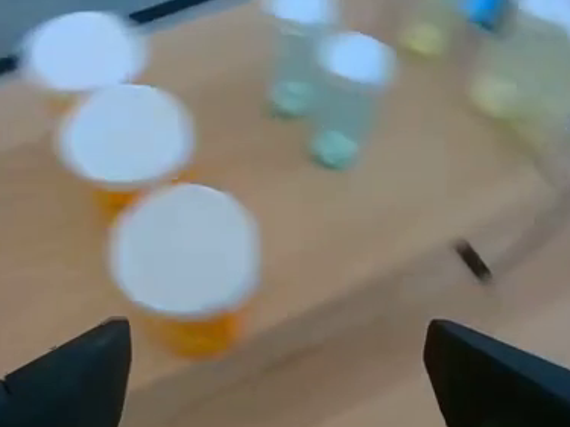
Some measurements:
Q1. If the arm on the image's left takes whichever of the two is further left, which does it take, the white cap seen at 184,253 or the small greenish bottle seen at 356,60?
A1. the white cap

Q2. Scanning the photo from top to bottom, do you reach the small greenish bottle seen at 356,60 after the white cap seen at 184,253?
A2. no

Q3. In a coordinate system for this image where y increases upward, would the small greenish bottle seen at 356,60 get a lower y value than the white cap seen at 184,253?
A3. no

Q4. If this picture were rotated 180 degrees, would the small greenish bottle seen at 356,60 end up to the right or left of the white cap seen at 184,253?
A4. left

